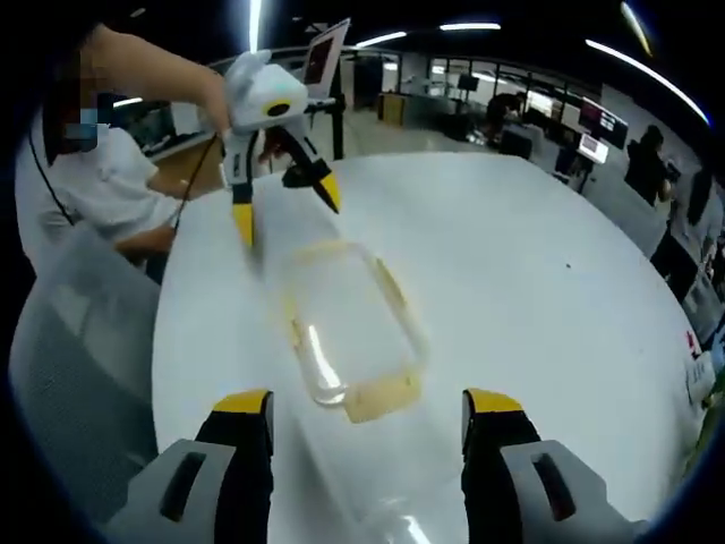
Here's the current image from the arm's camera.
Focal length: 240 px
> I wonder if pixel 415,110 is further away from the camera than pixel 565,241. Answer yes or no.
yes
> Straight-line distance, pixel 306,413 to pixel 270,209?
roughly 32.7 cm
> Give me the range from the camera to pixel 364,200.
roughly 39.5 cm
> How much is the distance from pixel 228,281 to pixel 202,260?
roughly 7.6 cm
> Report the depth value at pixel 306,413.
roughly 16.8 cm
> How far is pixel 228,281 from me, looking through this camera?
roughly 25.9 cm
